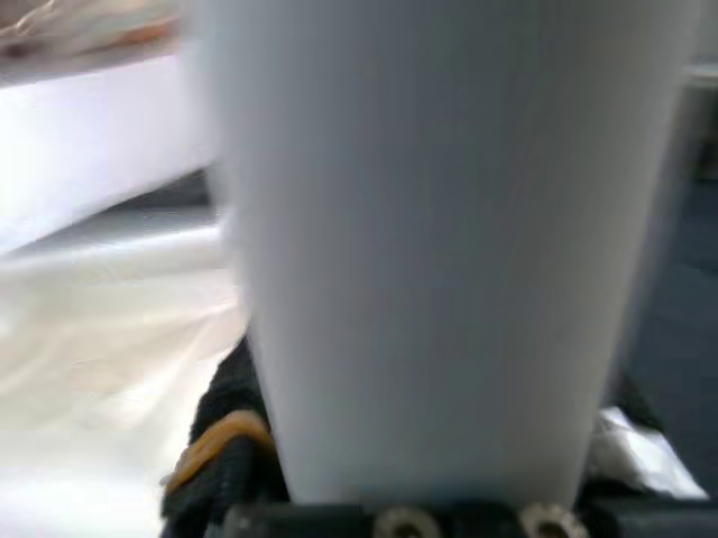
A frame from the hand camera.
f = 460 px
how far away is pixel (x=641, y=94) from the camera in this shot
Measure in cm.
4.6

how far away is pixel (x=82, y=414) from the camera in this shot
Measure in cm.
27.4

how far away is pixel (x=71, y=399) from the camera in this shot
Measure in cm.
28.6

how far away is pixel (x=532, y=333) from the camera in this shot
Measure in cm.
5.7

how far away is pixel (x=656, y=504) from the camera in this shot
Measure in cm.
5.5

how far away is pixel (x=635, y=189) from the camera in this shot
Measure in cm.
5.1

